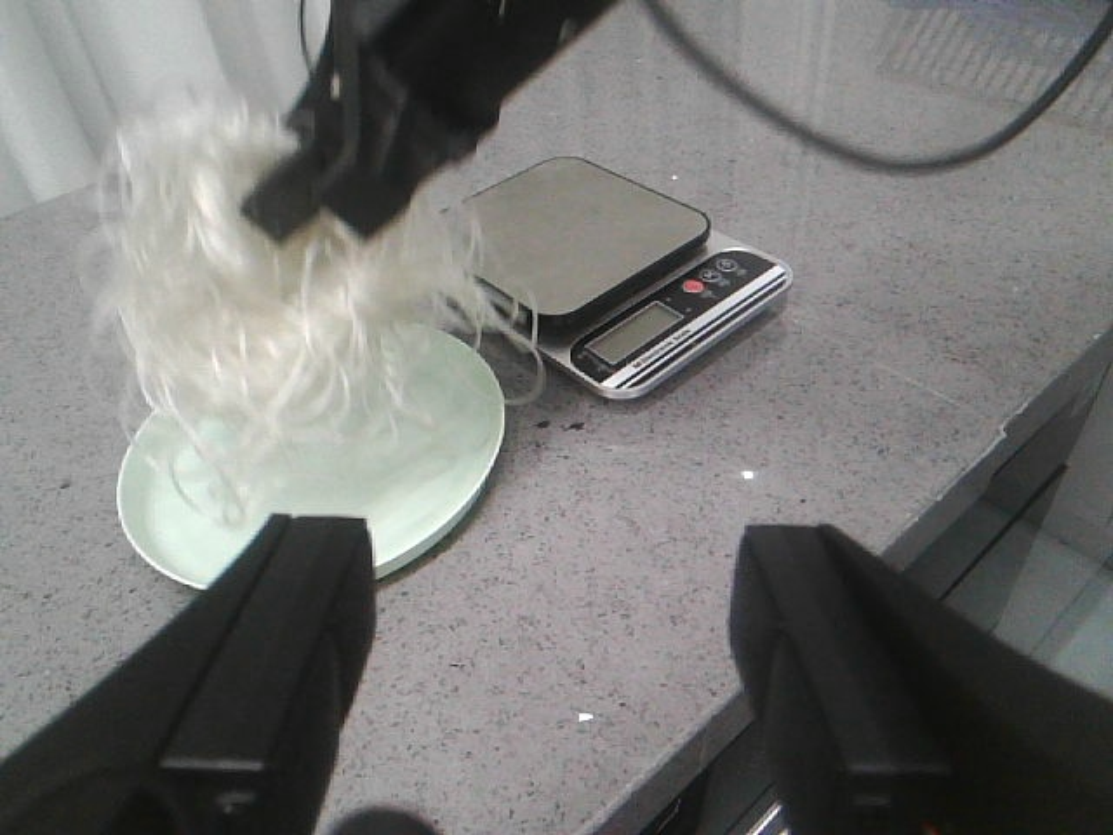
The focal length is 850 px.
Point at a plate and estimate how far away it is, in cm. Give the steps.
Pixel: (411, 479)
Edges: (127, 536), (504, 426)
Apparent span = √((504 − 127)² + (536 − 426)²) = 393 px
Actual span ≈ 17.2 cm
Depth = focal length × actual span ÷ apparent span = 850 × 17.2 ÷ 393 = 37.2 cm
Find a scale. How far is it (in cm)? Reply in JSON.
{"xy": [623, 277], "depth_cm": 46.4}
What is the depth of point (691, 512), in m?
0.382
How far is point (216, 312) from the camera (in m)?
0.323
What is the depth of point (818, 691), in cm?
8.3
